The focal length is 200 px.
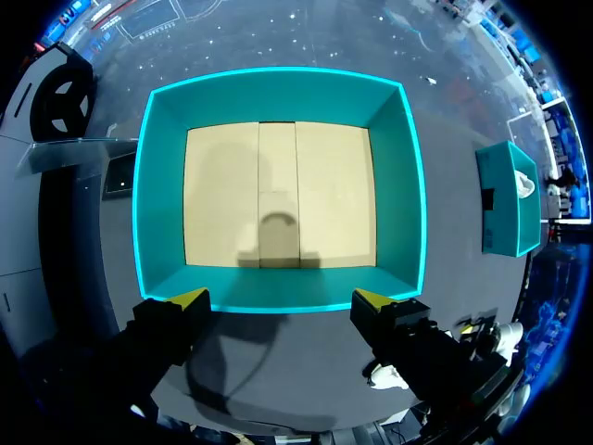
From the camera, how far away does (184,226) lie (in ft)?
1.078

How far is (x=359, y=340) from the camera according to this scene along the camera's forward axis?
13.68 inches

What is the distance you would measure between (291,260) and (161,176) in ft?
0.841

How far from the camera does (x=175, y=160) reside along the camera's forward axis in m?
0.292

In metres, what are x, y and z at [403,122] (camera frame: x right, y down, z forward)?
(0.160, -0.139, 0.216)

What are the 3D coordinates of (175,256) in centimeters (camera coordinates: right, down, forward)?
(-19.6, 5.9, 29.4)

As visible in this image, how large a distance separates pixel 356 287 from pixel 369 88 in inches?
11.19

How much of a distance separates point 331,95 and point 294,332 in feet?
1.382

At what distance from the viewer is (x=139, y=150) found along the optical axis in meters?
0.193

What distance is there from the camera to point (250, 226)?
0.332m

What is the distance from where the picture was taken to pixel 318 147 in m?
0.333

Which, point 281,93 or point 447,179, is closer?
point 281,93

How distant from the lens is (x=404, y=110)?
0.205 metres

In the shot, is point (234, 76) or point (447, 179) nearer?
point (234, 76)

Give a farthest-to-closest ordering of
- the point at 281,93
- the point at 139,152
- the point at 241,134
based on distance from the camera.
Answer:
the point at 241,134 → the point at 281,93 → the point at 139,152

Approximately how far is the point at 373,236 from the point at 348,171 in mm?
129

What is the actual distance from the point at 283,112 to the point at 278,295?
0.285 meters

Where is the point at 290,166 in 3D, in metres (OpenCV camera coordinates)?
(0.001, -0.096, 0.332)

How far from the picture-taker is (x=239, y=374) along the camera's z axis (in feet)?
1.113

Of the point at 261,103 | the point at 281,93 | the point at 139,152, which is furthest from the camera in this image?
the point at 261,103

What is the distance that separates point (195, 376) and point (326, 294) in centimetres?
42.8

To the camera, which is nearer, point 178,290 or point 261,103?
point 178,290

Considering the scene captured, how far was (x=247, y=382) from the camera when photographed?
0.340 meters
